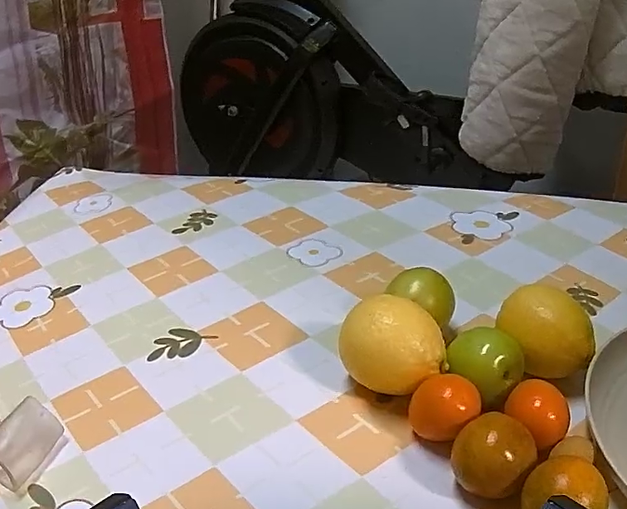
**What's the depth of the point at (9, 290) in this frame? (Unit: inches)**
18.4 inches.

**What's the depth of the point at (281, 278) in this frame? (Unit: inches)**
18.5 inches.

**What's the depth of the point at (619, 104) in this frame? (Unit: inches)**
34.1 inches.

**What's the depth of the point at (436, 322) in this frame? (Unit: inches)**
14.8 inches.

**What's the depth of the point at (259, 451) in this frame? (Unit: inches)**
12.8 inches.

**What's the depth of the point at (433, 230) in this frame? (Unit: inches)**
20.9 inches.

